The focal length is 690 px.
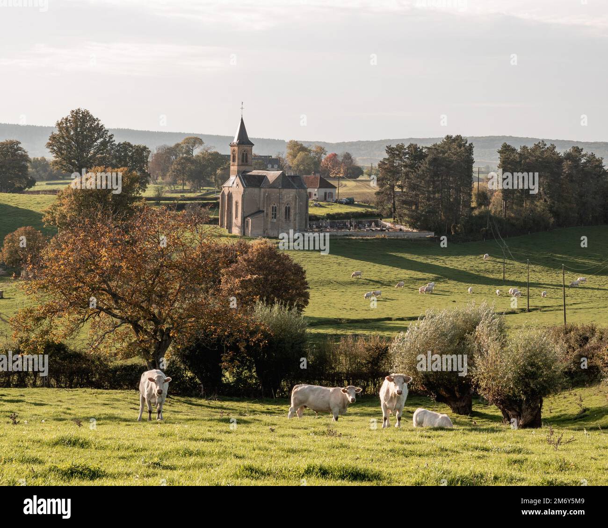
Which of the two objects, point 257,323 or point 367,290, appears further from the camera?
point 367,290

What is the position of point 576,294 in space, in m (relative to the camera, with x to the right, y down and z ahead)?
(30.82, 3.41, 77.94)

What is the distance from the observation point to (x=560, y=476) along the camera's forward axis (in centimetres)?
1310

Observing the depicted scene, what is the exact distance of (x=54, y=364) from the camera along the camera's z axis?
114 feet

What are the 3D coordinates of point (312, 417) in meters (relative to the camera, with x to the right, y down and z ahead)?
(0.29, 5.21, 23.34)

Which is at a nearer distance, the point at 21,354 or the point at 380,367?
the point at 21,354

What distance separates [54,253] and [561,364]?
886 inches

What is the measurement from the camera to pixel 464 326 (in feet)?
115

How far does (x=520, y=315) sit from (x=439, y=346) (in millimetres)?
32986

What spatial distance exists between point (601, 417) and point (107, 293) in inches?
879

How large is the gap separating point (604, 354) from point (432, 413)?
763 inches

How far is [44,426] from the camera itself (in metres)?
18.7

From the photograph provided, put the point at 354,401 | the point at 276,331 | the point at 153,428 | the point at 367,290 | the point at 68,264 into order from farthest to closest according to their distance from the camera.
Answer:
the point at 367,290 → the point at 276,331 → the point at 68,264 → the point at 354,401 → the point at 153,428

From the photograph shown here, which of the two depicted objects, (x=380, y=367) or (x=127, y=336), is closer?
(x=127, y=336)

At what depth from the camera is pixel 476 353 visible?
3281 centimetres

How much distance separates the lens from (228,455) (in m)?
13.7

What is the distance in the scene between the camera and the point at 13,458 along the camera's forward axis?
12.5 meters

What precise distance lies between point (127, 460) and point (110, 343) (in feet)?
62.7

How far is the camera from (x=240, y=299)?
133 ft

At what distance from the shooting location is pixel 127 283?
1171 inches

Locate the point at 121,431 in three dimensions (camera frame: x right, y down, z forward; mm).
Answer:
(-4462, 4119, 16906)

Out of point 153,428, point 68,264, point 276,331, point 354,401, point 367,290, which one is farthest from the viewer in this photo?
point 367,290
